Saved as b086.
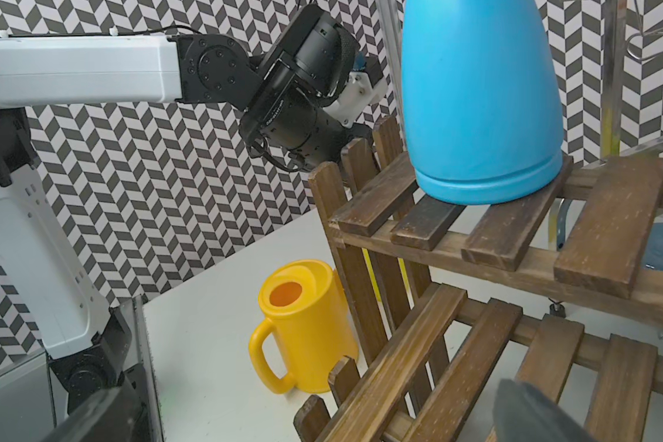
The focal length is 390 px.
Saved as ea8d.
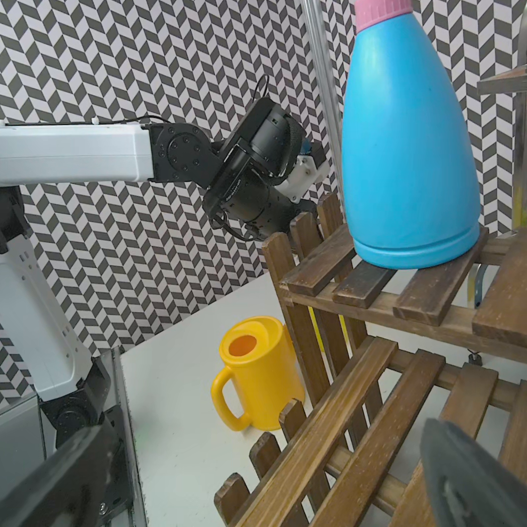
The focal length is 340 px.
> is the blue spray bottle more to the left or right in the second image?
Right.
